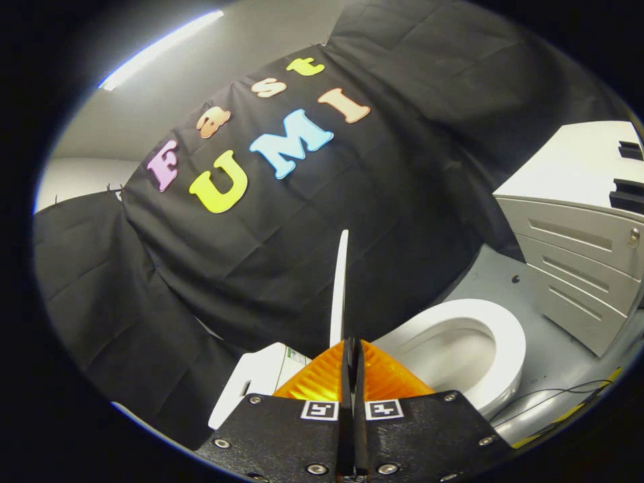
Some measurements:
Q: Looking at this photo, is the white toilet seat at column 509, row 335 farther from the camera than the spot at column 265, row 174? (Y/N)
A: N.
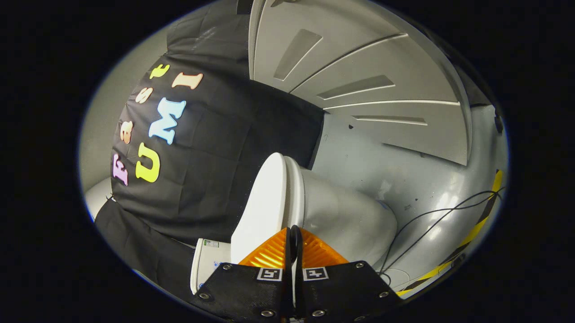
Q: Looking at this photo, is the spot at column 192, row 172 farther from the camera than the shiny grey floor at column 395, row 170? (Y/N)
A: Y.
